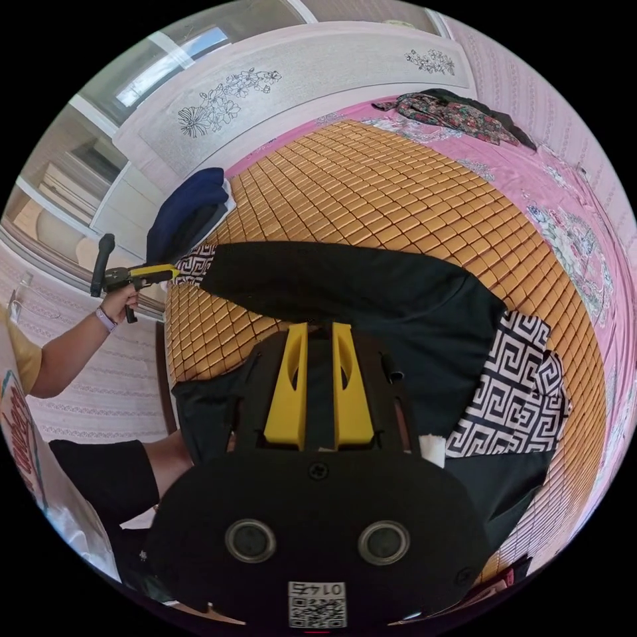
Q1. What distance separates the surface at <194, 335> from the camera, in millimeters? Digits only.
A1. 353

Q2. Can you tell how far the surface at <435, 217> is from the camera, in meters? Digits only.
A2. 0.246

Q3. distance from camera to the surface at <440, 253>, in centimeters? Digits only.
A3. 23.0

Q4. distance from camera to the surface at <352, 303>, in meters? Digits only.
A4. 0.244

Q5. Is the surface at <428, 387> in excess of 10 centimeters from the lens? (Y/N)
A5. Y

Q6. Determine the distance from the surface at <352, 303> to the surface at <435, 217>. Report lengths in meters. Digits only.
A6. 0.216

